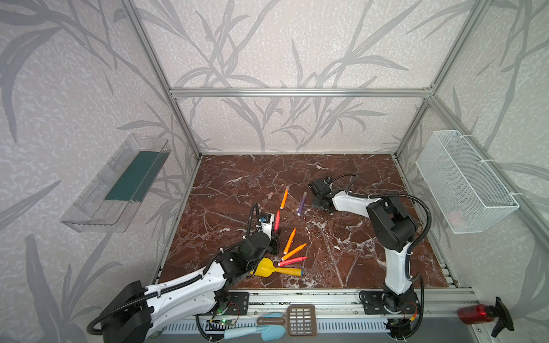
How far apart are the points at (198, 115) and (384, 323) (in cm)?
118.2
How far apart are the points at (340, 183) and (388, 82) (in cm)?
52.5
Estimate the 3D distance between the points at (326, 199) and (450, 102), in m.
0.689
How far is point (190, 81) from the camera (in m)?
0.940
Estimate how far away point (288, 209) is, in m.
1.005
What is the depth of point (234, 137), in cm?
119.7
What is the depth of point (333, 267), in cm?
83.9
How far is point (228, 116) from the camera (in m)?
1.092
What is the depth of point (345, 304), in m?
0.766
